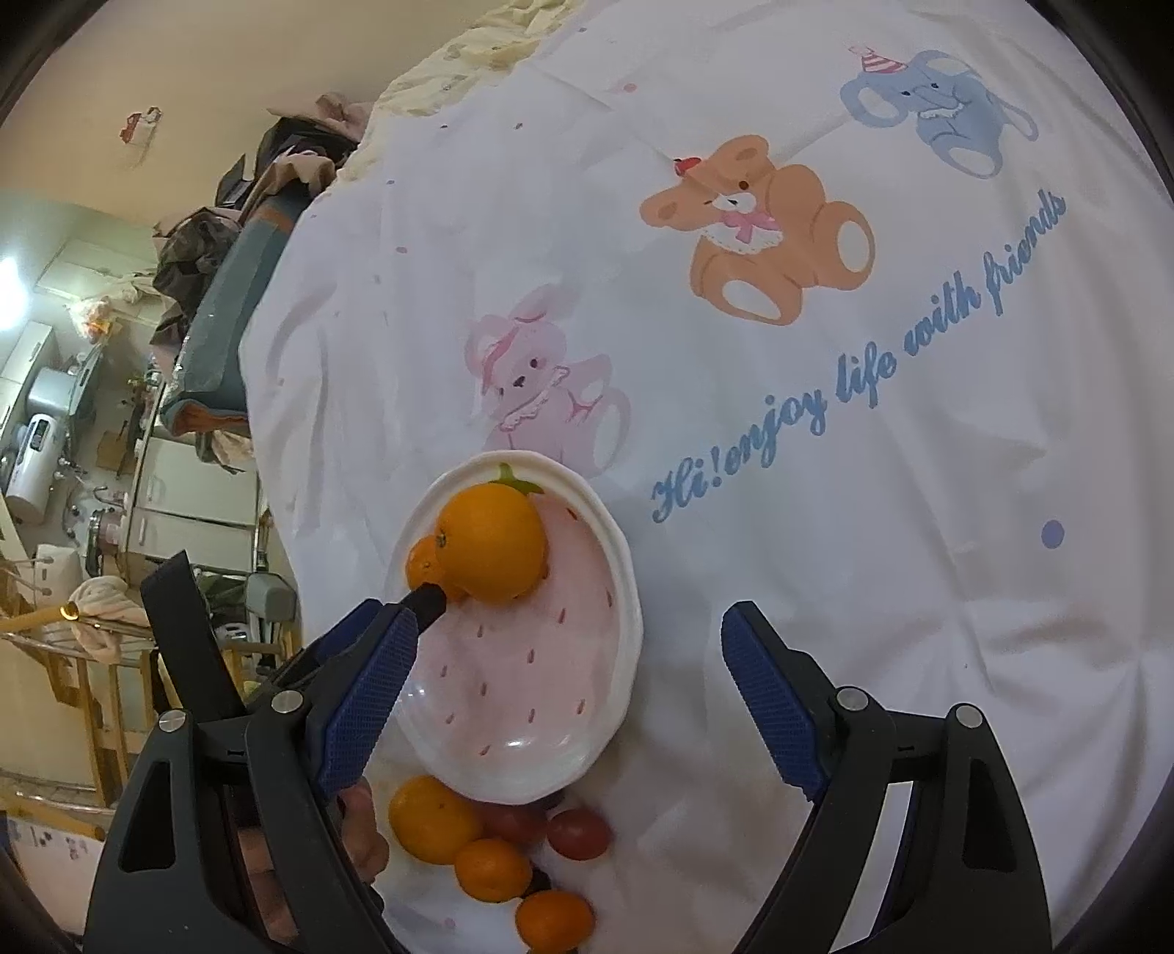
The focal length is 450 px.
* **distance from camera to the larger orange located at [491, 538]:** 21 centimetres
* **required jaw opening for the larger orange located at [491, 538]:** 6 centimetres
